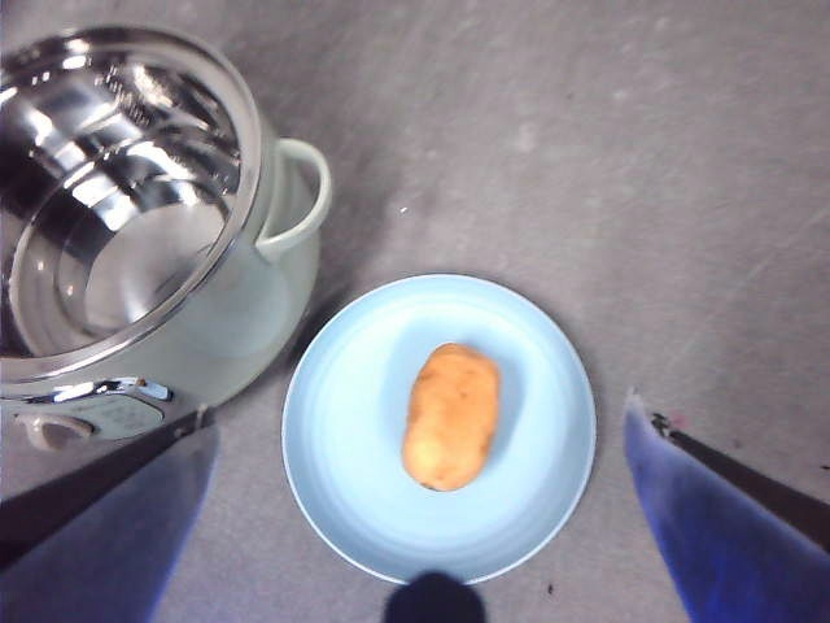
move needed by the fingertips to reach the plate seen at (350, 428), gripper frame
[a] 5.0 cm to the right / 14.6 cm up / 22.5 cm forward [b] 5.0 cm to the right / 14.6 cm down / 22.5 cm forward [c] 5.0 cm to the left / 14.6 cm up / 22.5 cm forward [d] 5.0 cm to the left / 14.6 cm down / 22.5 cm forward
d

